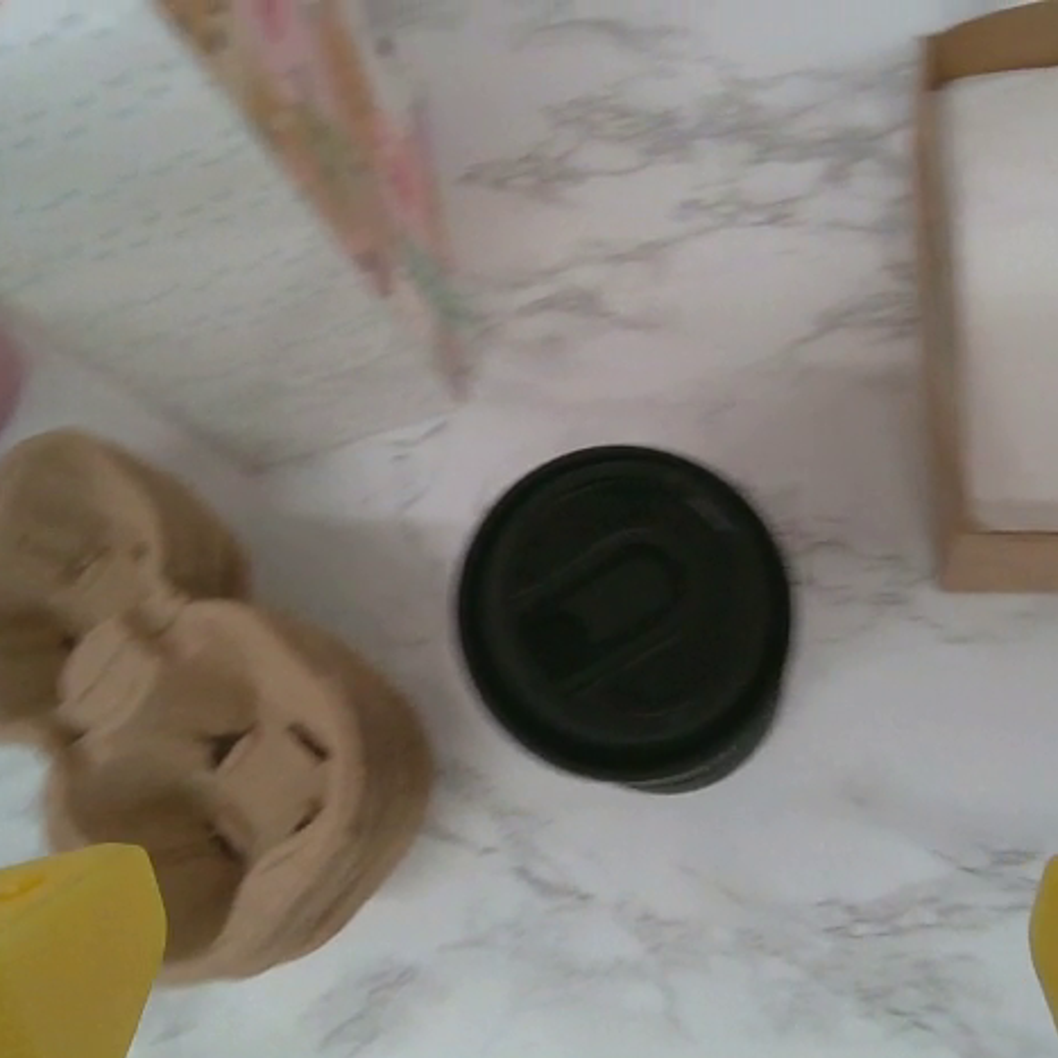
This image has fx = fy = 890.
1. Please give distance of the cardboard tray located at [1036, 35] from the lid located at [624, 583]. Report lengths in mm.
Approximately 282 mm.
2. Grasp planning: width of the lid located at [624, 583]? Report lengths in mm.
85 mm wide.
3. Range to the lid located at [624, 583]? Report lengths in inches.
Roughly 8.7 in.
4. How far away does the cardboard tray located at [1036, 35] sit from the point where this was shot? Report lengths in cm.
It's 33.3 cm away.
